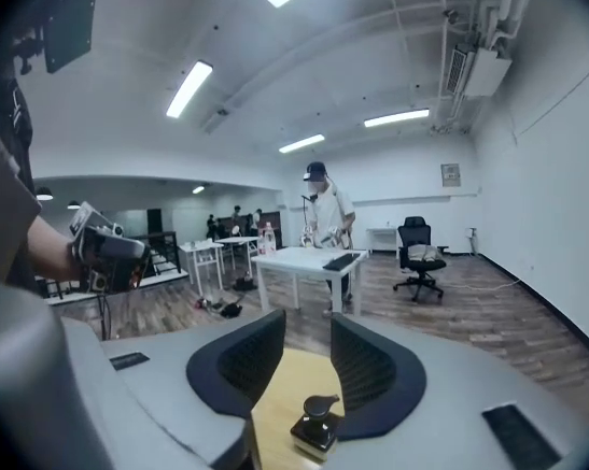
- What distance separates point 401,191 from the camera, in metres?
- Its depth is about 3.823 metres.
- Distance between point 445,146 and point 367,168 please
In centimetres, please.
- That's roughly 224.3 centimetres.
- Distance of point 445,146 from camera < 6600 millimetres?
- Yes
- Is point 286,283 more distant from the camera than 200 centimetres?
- Yes
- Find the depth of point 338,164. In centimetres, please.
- Point 338,164 sits about 480.6 centimetres away.
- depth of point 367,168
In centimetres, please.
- Maybe 427.4 centimetres.
